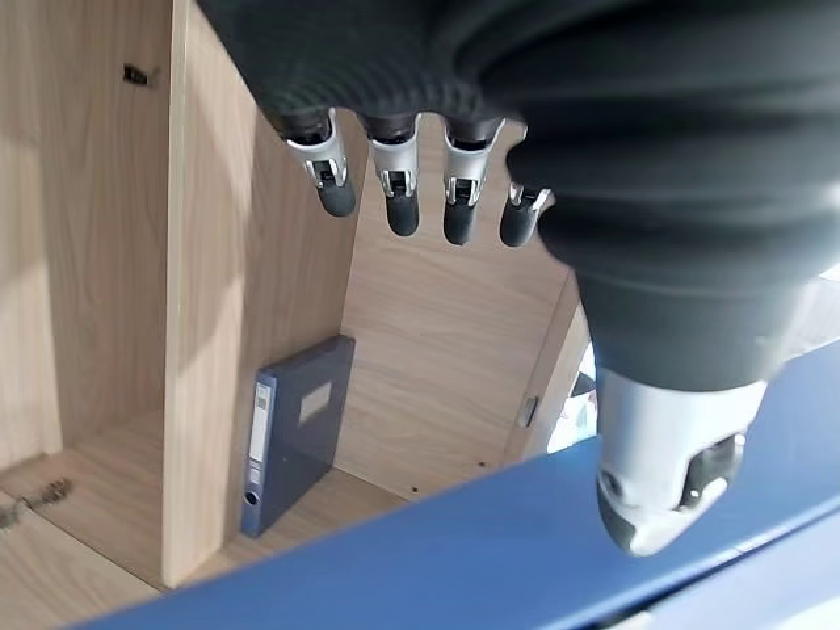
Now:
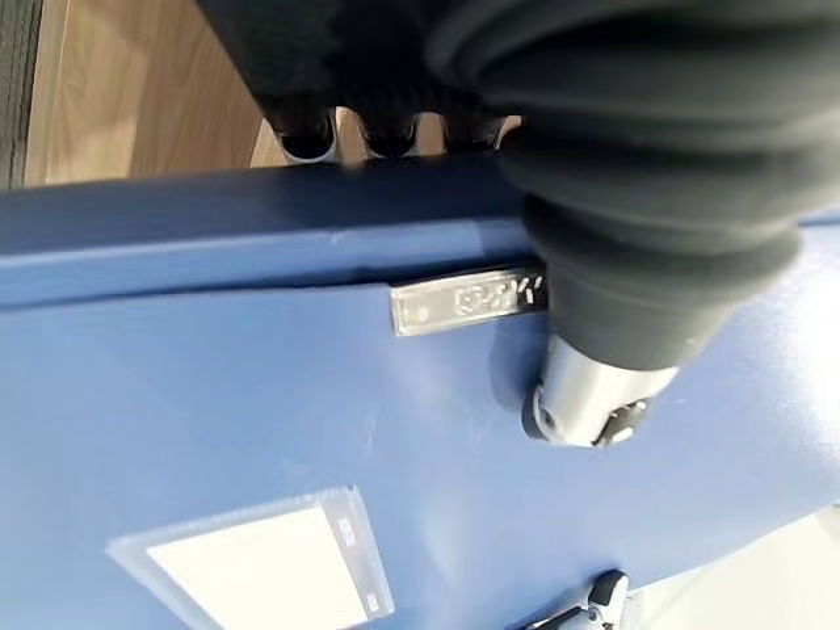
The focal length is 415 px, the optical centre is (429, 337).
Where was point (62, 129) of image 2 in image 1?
out of view
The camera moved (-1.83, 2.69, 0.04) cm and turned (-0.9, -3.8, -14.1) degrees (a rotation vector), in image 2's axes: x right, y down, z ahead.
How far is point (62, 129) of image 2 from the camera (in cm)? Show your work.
Match in image 1: out of view, so can't triangulate
Depth ≈ 59.7 cm
